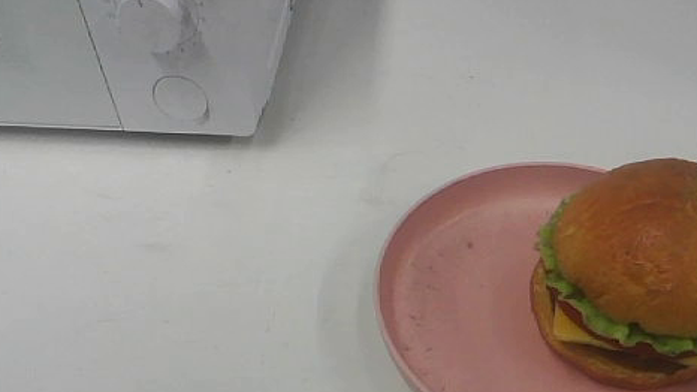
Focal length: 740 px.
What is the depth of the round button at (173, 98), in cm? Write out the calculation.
Physical size ≈ 3.6 cm
Opposite edges: (153, 98), (207, 98)
Apparent size = 207 − 153 = 54 px
Depth = focal length × physical size / apparent size = 740 × 3.6 / 54 = 49.3 cm
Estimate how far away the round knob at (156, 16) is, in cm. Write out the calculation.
Physical size ≈ 4.0 cm
Opposite edges: (118, 16), (190, 16)
Apparent size = 190 − 118 = 72 px
Depth = focal length × physical size / apparent size = 740 × 4.0 / 72 = 41.1 cm
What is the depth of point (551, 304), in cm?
39.1
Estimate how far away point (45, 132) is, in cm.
54.7
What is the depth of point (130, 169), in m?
0.522
